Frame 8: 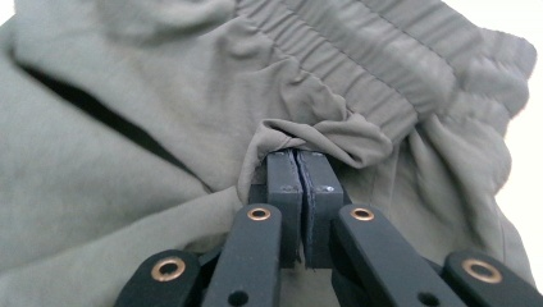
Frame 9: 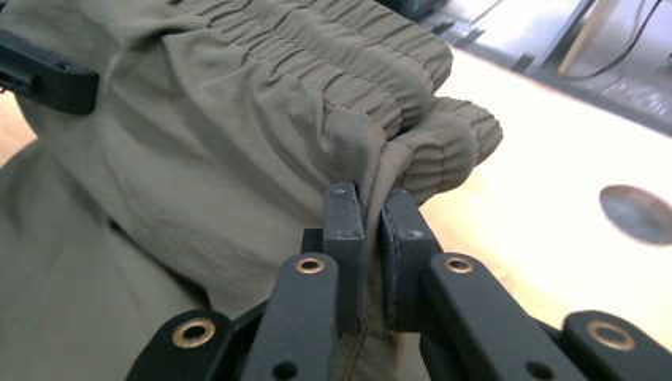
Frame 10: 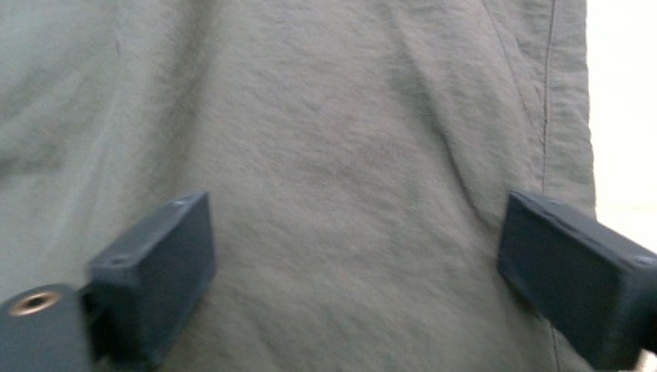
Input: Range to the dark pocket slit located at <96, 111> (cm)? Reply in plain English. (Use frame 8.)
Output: It's roughly 14 centimeters from the lens.
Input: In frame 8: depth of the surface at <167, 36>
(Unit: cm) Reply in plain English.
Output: Somewhere near 15 centimeters.
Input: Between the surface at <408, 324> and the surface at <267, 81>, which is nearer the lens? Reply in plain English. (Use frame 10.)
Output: The surface at <408, 324>.
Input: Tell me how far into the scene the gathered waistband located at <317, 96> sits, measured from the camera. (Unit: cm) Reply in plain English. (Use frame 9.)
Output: Its depth is about 12 centimeters.
